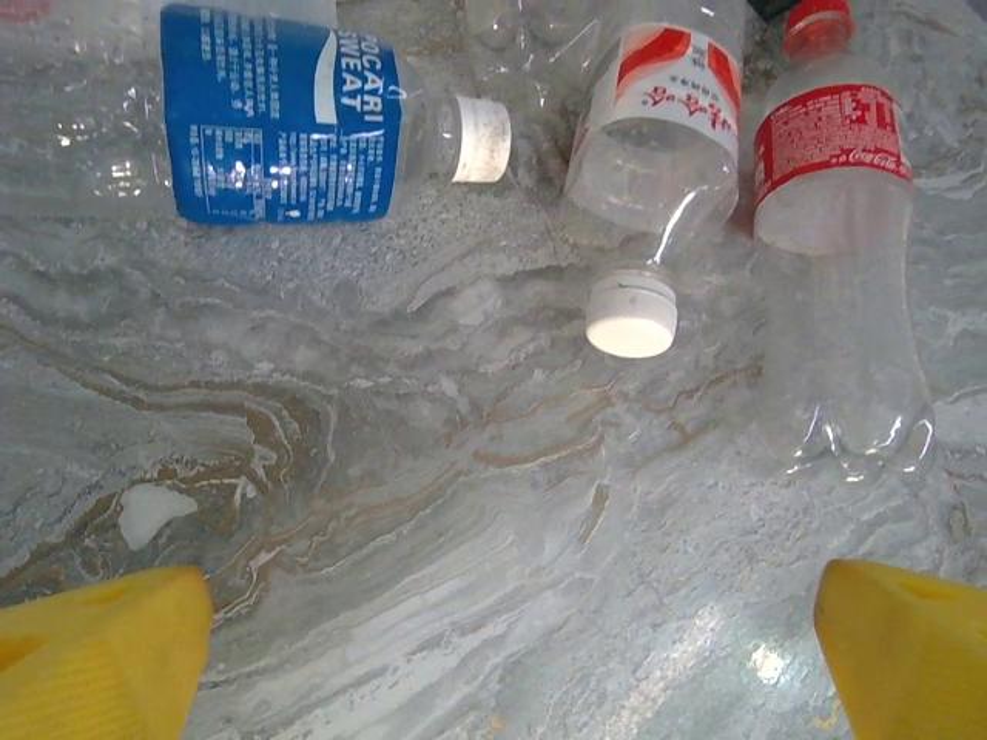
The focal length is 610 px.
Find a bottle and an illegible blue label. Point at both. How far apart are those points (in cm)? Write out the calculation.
Bottle: at (844, 396), depth ≈ 21.5 cm
Illegible blue label: at (282, 108), depth ≈ 18.0 cm
Difference in the image plane ≈ 20.8 cm
Depth difference = 21.5 − 18.0 = 3.5 cm
Straight-line distance = √(difference in the image plane² + depth difference²) = √(20.8² + 3.5²) = 21.1 cm
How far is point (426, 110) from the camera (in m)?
0.213
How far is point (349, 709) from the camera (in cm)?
18.3
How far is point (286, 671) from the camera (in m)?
0.182
